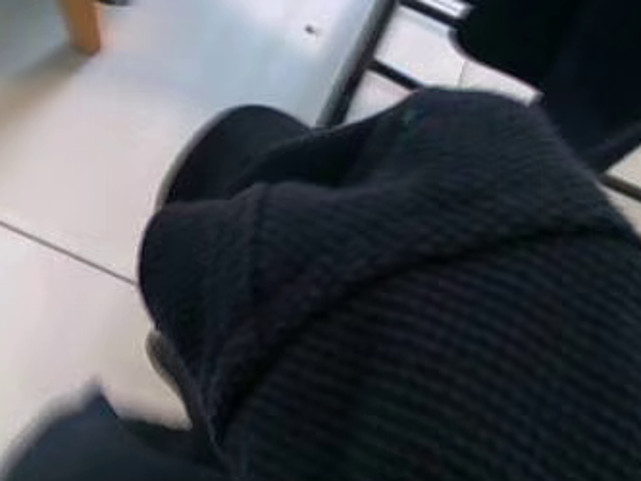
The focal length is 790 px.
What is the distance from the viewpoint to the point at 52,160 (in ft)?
2.595

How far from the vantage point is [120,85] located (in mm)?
842

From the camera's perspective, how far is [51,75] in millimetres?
828

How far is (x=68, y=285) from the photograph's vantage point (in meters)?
0.756

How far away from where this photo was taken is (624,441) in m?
0.071

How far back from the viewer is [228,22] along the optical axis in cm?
90.9

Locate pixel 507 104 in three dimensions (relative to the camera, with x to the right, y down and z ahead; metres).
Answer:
(0.020, -0.015, 0.085)

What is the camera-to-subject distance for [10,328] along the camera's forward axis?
724mm

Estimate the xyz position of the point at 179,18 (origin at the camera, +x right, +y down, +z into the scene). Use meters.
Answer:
(-0.158, -0.251, 0.895)

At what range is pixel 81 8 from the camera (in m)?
0.877

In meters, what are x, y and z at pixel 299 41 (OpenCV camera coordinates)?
(-0.025, -0.232, 0.924)

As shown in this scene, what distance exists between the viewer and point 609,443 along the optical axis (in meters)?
0.070
